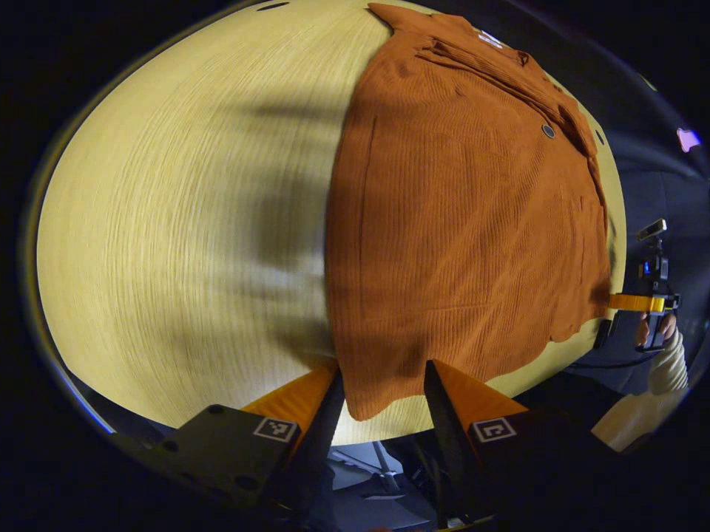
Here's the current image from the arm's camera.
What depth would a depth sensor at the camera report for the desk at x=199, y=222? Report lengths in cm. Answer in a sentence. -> The z-distance from the camera to the desk at x=199, y=222 is 11.3 cm.
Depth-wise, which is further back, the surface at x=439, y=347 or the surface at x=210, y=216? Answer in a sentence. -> Depth comparison of the surface at x=439, y=347 and the surface at x=210, y=216: the farther is the surface at x=439, y=347.
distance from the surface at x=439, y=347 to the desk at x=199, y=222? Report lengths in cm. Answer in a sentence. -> The estimated distance from the desk at x=199, y=222 to the surface at x=439, y=347 is 18.4 cm.
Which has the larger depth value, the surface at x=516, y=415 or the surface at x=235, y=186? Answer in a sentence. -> When the surface at x=516, y=415 and the surface at x=235, y=186 are compared by camera distance, the farther is the surface at x=235, y=186.
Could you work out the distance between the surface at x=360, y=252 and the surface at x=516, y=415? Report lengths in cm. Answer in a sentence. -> The direct distance between the surface at x=360, y=252 and the surface at x=516, y=415 works out to 12.2 cm.
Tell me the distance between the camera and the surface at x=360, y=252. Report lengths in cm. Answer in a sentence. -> The camera is separated from the surface at x=360, y=252 by 13.6 cm.
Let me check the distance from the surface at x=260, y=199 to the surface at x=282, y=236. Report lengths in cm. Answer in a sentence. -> The surface at x=260, y=199 and the surface at x=282, y=236 sit about 2.7 cm from each other.
